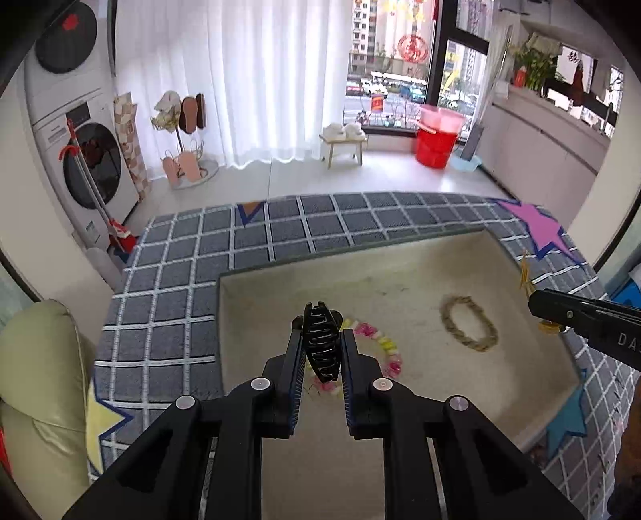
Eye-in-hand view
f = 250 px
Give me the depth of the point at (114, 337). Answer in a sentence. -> By my estimate, the point at (114, 337) is 0.18 m from the camera.
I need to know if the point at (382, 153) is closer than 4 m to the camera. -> yes
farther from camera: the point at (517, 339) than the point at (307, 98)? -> no
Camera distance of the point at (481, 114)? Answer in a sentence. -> The depth of the point at (481, 114) is 1.39 m.
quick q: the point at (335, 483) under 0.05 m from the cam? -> no
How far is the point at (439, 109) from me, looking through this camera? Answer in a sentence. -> By my estimate, the point at (439, 109) is 1.41 m from the camera.
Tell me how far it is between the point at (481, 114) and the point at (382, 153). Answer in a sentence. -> The point at (481, 114) and the point at (382, 153) sit about 0.96 m from each other.
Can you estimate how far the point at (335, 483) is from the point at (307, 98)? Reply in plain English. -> Straight-line distance, the point at (307, 98) to the point at (335, 483): 1.72 m.
